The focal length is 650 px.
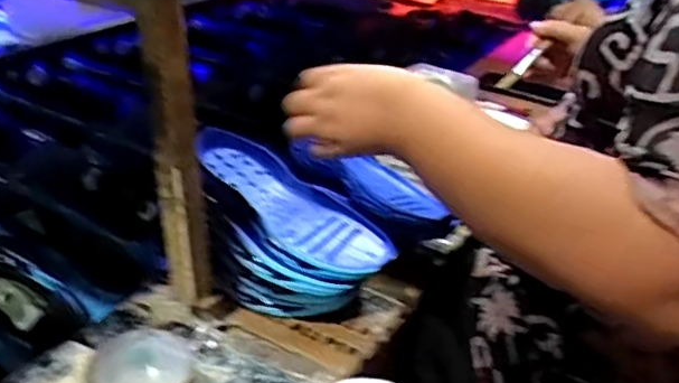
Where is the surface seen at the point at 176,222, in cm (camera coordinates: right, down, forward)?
(-12.7, 2.4, 51.1)

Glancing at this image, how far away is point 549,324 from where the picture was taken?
0.538m

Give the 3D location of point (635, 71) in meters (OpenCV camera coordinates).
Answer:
(0.163, -0.066, 0.360)

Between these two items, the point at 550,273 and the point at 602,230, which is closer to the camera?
the point at 602,230

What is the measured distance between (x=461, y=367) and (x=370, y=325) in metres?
0.110

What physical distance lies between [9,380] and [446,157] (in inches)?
15.47

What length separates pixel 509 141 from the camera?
1.356 ft

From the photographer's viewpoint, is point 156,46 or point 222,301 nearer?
point 156,46

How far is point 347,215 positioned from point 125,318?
220 mm

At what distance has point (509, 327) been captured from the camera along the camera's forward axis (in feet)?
1.867

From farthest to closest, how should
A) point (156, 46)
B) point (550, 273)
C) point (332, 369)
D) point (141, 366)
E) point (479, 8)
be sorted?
point (479, 8) > point (332, 369) > point (141, 366) > point (156, 46) > point (550, 273)

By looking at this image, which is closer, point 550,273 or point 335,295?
point 550,273

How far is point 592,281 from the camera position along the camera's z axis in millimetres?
366

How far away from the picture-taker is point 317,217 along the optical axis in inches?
23.51

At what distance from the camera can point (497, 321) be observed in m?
0.582

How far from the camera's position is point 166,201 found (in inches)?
19.84

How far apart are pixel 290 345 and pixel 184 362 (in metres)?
0.108

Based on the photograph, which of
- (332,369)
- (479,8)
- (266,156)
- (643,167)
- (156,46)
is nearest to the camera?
(643,167)

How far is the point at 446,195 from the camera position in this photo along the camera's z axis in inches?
17.46

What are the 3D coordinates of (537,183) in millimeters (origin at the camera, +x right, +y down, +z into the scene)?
(116, -5, 384)

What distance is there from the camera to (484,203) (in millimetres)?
410

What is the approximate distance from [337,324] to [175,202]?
189 mm

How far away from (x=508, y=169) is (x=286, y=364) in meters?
0.271
